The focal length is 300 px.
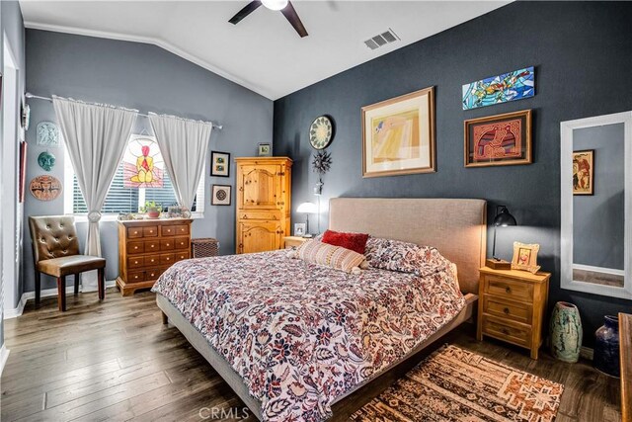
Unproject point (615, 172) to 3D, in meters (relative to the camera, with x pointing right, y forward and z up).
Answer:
(2.38, 2.38, 0.31)

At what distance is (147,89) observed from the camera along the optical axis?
4.45m

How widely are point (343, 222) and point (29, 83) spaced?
4.29 meters

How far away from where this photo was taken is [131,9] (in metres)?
3.59

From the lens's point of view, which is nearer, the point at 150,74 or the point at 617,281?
the point at 617,281

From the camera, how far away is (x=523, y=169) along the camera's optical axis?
2811 millimetres

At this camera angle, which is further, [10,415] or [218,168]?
[218,168]

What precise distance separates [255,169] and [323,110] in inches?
58.0

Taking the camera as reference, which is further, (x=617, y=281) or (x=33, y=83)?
(x=33, y=83)

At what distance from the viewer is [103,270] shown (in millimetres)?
3660

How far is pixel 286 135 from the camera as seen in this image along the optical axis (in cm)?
549

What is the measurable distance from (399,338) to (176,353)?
71.4 inches

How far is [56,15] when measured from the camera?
138 inches

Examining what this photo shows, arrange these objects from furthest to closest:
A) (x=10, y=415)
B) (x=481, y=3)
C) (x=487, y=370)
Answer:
(x=481, y=3)
(x=487, y=370)
(x=10, y=415)

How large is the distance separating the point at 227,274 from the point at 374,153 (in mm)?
2525

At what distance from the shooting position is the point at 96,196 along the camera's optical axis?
4008 mm

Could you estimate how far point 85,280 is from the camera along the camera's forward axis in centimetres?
398

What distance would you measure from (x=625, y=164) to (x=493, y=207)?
38.4 inches

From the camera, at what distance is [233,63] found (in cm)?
470

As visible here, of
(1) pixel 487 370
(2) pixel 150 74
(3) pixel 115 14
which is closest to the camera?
(1) pixel 487 370

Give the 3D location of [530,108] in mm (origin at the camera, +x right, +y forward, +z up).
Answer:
(1998, 2777, 955)

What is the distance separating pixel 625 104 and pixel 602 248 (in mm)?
1144

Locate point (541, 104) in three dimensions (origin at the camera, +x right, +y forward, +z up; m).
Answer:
(2.05, 2.72, 0.97)
